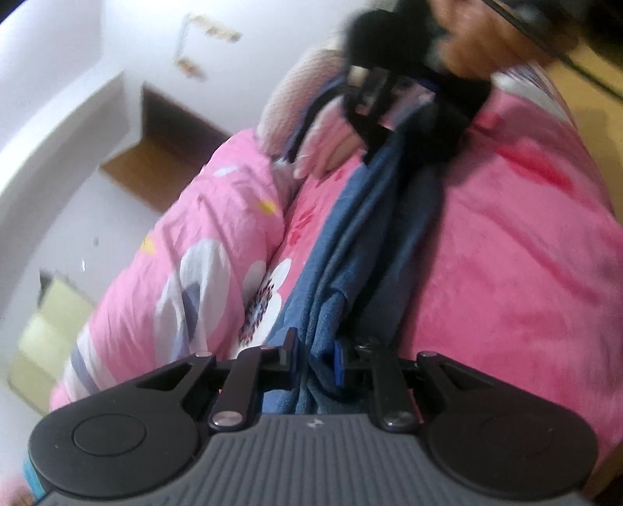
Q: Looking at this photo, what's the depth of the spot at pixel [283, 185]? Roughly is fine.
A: 85 cm, roughly.
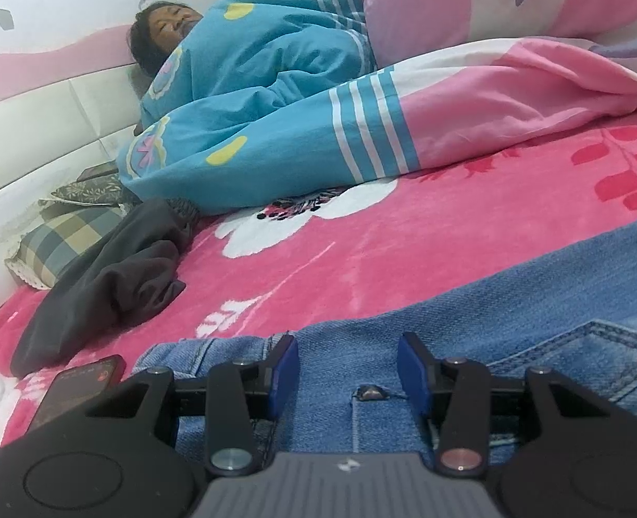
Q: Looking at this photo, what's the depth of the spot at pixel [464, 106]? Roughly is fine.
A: 39 cm, roughly.
